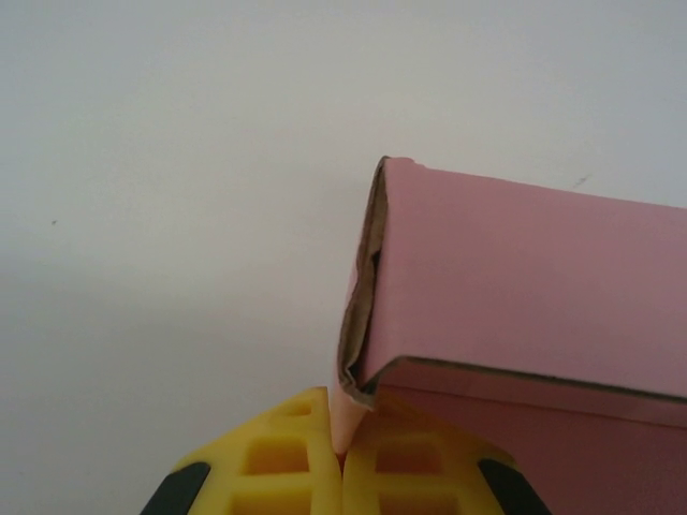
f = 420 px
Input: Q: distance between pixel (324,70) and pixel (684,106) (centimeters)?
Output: about 21.5cm
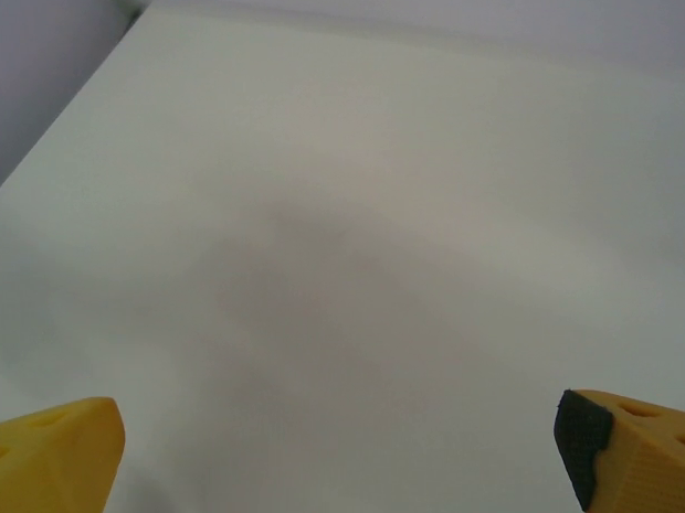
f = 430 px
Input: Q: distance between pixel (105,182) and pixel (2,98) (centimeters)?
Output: about 29.2cm
